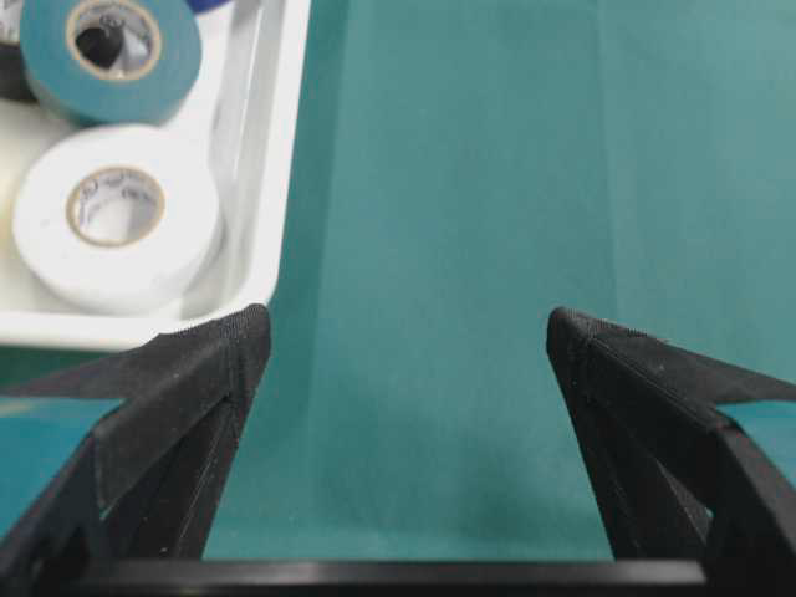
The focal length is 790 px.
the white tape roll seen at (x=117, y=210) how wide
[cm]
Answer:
7.7
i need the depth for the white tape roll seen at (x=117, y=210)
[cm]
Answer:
32.1
